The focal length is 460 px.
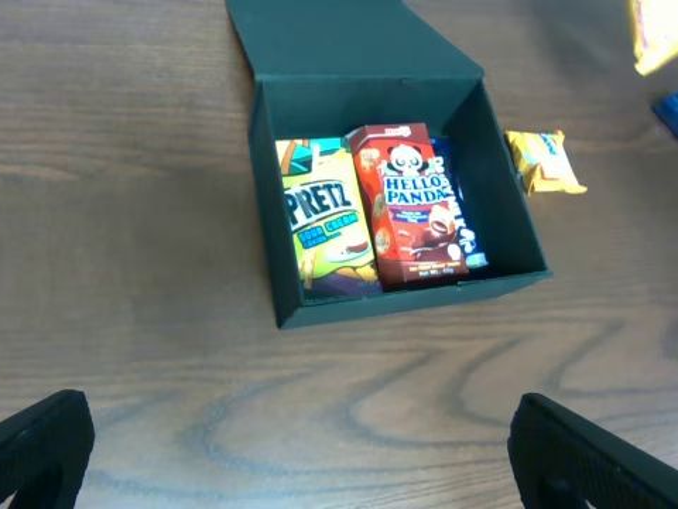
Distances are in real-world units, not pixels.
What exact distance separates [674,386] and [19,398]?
55.4 cm

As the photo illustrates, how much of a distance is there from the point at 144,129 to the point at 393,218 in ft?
0.76

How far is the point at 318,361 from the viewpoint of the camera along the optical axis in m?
0.37

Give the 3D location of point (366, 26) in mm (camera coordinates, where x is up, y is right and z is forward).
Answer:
(224, 26, 452)

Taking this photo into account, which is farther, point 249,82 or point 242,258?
point 249,82

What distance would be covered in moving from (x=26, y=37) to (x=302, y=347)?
1.231 ft

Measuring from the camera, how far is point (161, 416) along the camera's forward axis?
323 millimetres

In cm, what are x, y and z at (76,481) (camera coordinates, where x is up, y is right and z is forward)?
(-4.5, -5.2, 8.6)

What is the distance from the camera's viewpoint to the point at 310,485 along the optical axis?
1.102ft

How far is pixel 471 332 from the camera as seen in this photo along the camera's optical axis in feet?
1.35

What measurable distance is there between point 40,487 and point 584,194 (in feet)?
1.75

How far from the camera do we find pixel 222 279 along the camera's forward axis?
1.208ft

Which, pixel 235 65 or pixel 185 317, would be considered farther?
pixel 235 65

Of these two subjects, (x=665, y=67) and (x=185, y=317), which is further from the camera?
(x=665, y=67)

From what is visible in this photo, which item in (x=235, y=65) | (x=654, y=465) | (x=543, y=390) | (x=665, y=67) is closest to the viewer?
(x=654, y=465)

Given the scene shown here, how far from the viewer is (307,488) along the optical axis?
0.34m

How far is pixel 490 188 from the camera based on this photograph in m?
0.41

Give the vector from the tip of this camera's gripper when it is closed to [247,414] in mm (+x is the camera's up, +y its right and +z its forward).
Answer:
(-87, -59, 245)

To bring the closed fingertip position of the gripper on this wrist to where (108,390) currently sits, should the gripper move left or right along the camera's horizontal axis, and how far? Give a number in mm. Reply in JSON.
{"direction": "left", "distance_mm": 159}

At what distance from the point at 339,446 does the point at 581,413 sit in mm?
219

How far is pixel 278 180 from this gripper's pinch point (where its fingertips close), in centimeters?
24.9

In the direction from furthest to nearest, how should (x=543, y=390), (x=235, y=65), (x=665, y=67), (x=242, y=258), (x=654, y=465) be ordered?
(x=665, y=67)
(x=235, y=65)
(x=543, y=390)
(x=242, y=258)
(x=654, y=465)

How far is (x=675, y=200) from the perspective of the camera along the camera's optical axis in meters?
0.53

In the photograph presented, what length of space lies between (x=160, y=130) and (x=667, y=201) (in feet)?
1.75

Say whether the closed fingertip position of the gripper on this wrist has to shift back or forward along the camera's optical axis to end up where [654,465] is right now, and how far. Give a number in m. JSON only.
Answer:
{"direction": "back", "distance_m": 0.027}

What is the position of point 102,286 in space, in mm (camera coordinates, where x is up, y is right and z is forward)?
(-25, -184, 341)

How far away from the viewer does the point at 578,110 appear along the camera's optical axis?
53.9 centimetres
